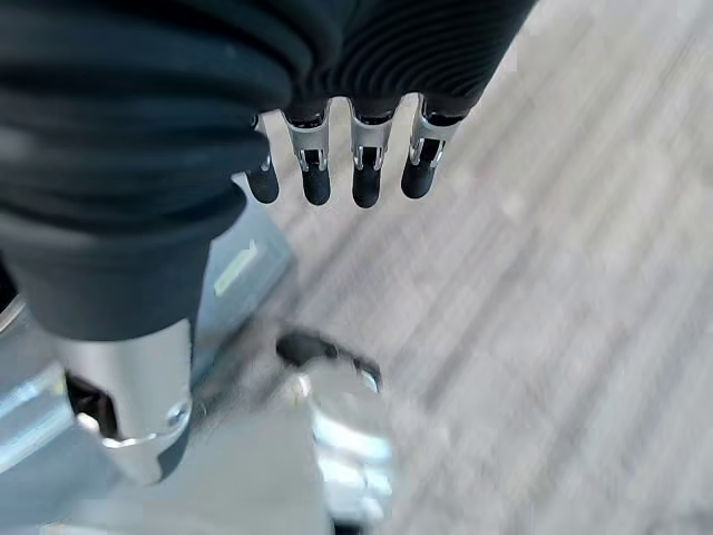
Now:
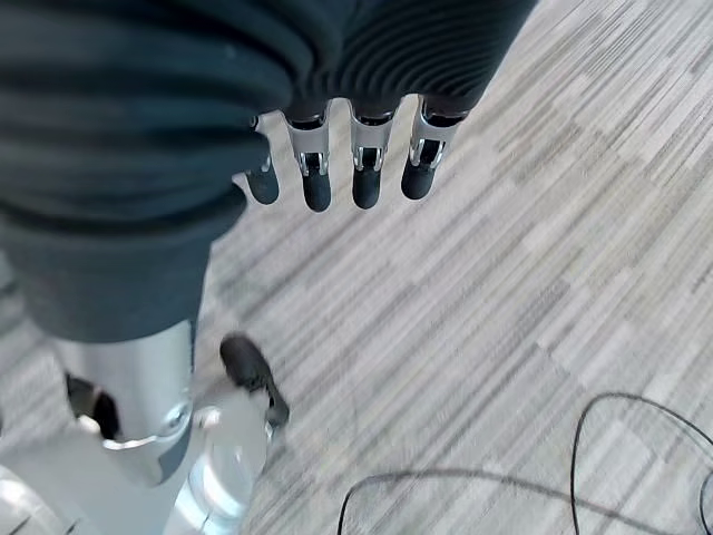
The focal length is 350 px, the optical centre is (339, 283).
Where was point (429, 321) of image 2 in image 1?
[670, 365]
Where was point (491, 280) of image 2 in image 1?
out of view
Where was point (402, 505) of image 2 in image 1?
out of view
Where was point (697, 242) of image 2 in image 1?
out of view
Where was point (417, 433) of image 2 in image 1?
[697, 509]
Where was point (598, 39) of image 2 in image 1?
out of view
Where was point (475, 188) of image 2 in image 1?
[667, 195]
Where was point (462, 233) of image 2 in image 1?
[673, 249]
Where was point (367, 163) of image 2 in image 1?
on the gripper
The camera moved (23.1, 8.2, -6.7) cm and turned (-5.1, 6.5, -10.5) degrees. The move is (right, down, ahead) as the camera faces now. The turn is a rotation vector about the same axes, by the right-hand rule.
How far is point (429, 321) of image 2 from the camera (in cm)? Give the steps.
Same point in image 1: (670, 365)
Lens distortion: small
Corrected for the turn = (670, 365) rotated by (5.1, -6.5, 10.5) degrees = (581, 376)
Shift in x = 581 − 429 = 152 px
Pixels from centre = 581 − 339 = 242 px
Depth = (focal length × move right − pixels from centre × move ahead) / shift = (350 × 23.1 − 242 × (-6.7)) / 152 = (8085 − (-1621.4)) / 152 = 9706.4 / 152 = 63.9 cm
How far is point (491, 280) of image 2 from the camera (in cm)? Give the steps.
Same point in image 1: out of view, so can't triangulate
Depth by eye ≈ 65.0 cm
